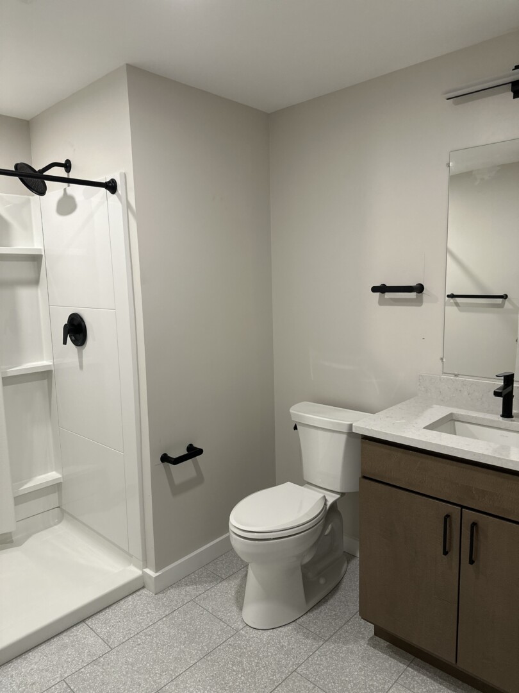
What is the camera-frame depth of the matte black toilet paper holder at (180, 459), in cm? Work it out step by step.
Edge pixels: (161, 462), (201, 448)
True size across the view ≈ 20.3 cm
Size in the image = sqrt((201 - 161)^2 + (462 - 448)^2) = 42 px
Focal length ≈ 480 px
Distance from the camera = focal length * true size / size in the image = 480 * 20.3 / 42 = 232.0 cm
